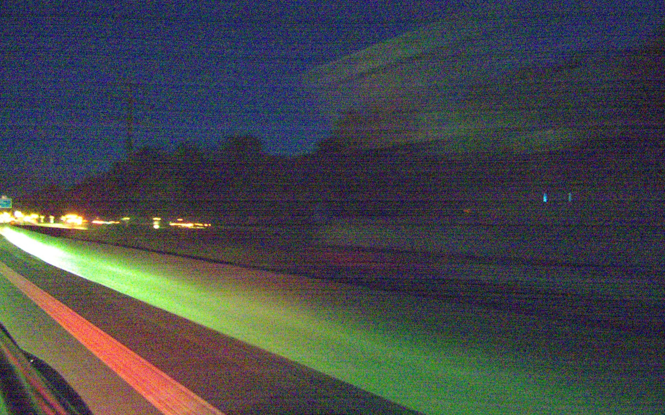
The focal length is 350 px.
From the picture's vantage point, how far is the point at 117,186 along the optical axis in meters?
76.3

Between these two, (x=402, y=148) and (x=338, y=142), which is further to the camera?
(x=338, y=142)

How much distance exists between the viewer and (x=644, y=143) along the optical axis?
22.3 meters

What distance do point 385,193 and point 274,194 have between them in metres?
15.6

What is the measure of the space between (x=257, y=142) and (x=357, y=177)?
23.8 meters

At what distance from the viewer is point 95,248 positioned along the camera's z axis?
318 inches

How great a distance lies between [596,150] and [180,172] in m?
53.9

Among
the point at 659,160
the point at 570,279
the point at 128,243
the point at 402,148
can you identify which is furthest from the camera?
the point at 402,148

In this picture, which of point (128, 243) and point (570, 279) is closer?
point (570, 279)

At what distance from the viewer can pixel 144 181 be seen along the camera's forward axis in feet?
227

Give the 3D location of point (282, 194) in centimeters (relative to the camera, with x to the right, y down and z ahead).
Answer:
(-514, -128, 3974)

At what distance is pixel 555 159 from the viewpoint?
23.0 meters

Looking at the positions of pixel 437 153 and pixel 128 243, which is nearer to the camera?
pixel 128 243

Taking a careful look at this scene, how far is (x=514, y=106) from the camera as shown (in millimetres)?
3169

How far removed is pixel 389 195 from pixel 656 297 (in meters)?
26.0

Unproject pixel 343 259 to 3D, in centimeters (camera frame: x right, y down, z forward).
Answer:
(61, 199, 1330)

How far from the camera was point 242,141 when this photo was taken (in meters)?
50.7

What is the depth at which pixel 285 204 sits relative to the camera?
3822 centimetres

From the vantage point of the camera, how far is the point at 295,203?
122 ft

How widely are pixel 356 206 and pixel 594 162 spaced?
16.7 metres

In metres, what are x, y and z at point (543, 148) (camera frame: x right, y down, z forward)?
(12.27, -3.20, 19.65)

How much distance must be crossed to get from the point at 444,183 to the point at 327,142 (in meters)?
21.8

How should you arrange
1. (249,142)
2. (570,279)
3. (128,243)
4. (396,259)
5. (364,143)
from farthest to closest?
(249,142)
(364,143)
(396,259)
(128,243)
(570,279)
